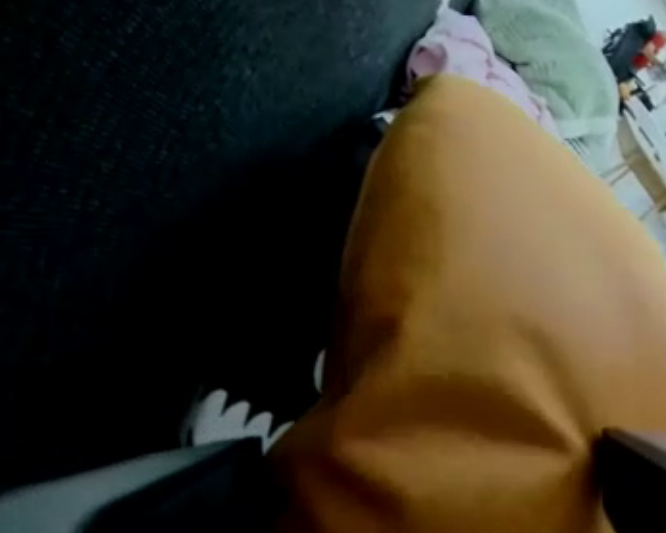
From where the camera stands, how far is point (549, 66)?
19.47 inches

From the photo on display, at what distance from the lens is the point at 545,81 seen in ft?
1.660

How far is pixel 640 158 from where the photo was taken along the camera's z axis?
1.113 metres

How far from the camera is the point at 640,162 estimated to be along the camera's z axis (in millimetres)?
1121

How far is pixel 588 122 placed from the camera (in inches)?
20.33

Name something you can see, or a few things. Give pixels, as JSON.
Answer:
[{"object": "black upholstery", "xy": [93, 101]}]

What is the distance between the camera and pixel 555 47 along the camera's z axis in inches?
19.04

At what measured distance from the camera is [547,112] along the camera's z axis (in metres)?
0.484
